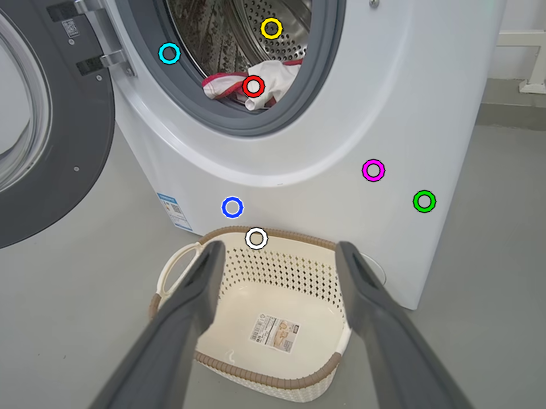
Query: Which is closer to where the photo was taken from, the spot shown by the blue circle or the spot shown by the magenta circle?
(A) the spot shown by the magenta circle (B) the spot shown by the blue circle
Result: A
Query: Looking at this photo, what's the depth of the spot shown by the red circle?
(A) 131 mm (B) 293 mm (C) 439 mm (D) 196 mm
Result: C
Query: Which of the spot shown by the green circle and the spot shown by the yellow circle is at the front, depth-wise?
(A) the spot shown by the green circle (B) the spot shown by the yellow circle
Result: A
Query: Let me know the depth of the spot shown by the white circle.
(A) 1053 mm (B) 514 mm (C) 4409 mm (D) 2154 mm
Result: B
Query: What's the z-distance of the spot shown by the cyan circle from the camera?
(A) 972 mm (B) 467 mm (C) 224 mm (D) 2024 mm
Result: B
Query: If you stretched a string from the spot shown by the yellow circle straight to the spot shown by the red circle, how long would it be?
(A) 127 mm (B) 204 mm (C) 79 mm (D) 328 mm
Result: D
